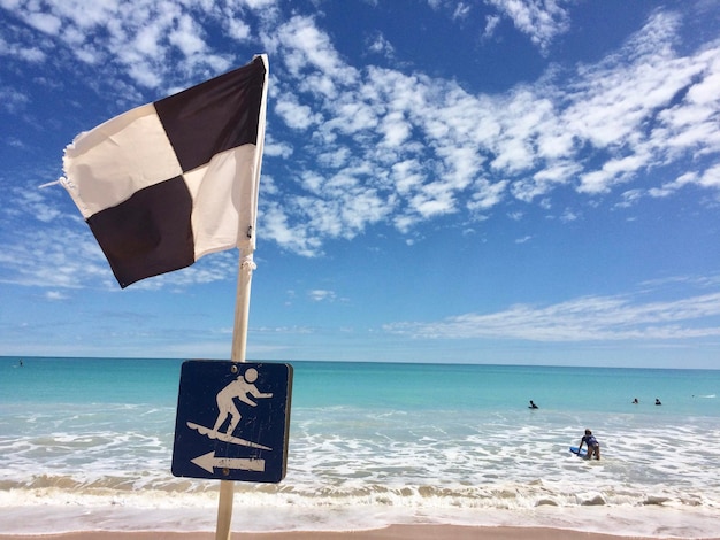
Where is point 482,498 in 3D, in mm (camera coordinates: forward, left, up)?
(10031, -2431, -4532)

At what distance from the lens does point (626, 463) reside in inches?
579

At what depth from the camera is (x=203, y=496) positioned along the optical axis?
31.2 feet

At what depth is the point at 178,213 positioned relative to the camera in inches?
136

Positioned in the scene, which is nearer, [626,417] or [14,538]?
[14,538]

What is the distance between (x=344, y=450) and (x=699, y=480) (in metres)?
9.46

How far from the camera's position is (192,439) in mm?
2521

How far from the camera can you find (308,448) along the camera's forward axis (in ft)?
52.4

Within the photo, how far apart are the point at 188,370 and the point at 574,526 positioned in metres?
7.66

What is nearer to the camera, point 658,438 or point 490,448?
point 490,448

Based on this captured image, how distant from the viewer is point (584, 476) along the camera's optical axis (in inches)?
505

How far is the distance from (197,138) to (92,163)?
0.73m

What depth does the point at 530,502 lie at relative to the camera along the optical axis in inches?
377

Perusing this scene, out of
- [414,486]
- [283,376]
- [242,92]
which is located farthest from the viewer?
[414,486]

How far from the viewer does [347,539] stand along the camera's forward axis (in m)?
7.02

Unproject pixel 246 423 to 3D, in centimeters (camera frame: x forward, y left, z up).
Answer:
(249, 56, -76)

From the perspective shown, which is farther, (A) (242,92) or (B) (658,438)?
(B) (658,438)

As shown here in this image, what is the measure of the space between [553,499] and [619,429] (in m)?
16.0

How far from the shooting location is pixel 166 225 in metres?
3.46

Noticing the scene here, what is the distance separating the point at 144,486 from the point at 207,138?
9665 millimetres

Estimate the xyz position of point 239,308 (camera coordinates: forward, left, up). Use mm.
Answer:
(2850, 678, -217)

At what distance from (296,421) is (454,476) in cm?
1255

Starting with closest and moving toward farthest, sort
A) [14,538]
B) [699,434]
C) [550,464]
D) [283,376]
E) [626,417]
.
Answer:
[283,376] < [14,538] < [550,464] < [699,434] < [626,417]
